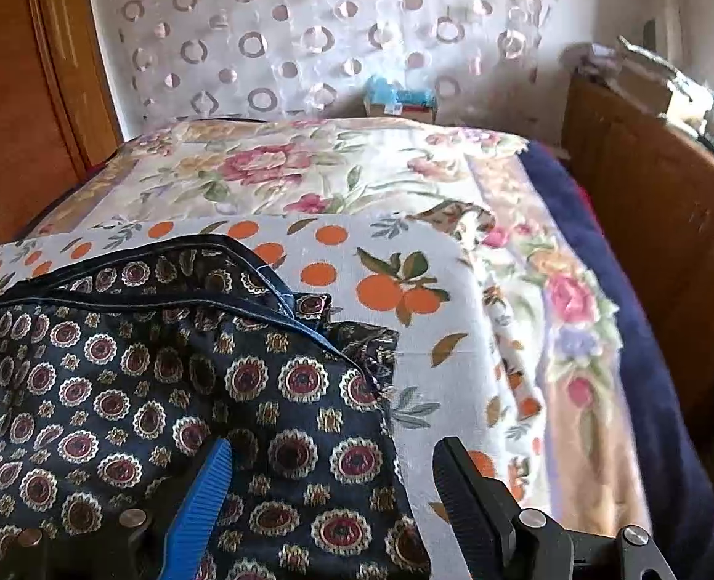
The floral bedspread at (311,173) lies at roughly 0.984 meters from the camera.
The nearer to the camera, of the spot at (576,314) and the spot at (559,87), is the spot at (576,314).
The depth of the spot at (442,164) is 1.031 meters.
